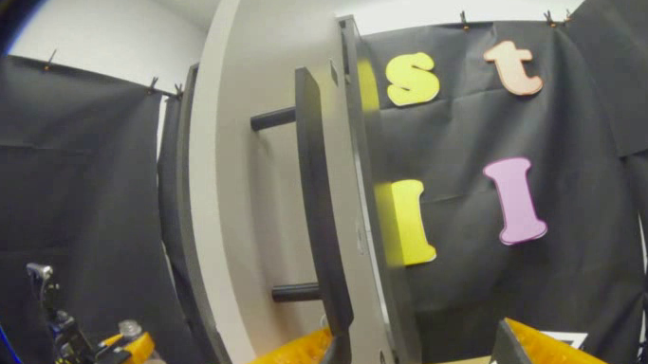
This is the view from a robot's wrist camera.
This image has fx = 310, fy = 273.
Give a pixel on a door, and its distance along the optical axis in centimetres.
(265, 173), 17 cm
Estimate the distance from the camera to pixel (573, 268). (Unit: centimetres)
66 cm.
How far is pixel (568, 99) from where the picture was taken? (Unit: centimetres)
77 cm.
